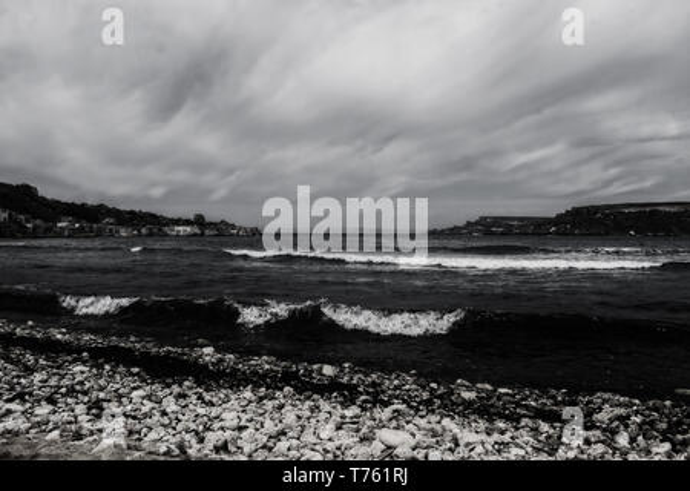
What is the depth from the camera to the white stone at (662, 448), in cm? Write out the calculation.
Opposite edges: (650, 450), (671, 446)
Physical span across the view ≈ 30.3 cm
Span in the image = √((671 − 650)² + (450 − 446)²) = 21 px
Focal length ≈ 410 px
Distance = focal length × physical span ÷ span in the image = 410 × 30.3 ÷ 21 = 591.6 cm
